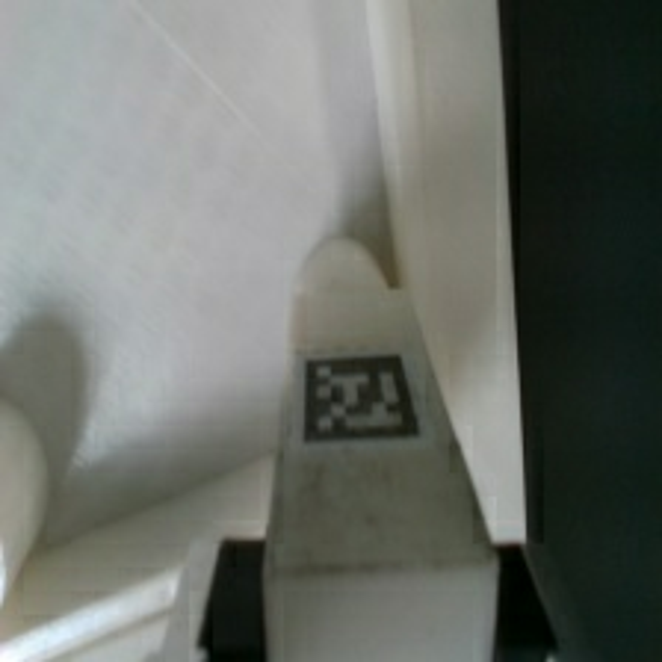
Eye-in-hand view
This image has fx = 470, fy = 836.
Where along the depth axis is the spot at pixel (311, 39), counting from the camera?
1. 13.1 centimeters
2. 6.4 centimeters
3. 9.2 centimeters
1
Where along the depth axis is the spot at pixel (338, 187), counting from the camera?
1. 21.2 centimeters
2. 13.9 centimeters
2
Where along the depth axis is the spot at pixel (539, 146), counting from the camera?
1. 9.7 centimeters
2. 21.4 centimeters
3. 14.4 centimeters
3
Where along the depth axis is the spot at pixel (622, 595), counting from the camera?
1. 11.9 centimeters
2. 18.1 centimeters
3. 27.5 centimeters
2
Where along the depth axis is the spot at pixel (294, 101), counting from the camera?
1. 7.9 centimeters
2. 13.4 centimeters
2
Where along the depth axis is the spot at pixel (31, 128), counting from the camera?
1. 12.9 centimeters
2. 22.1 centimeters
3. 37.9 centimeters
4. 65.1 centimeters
1
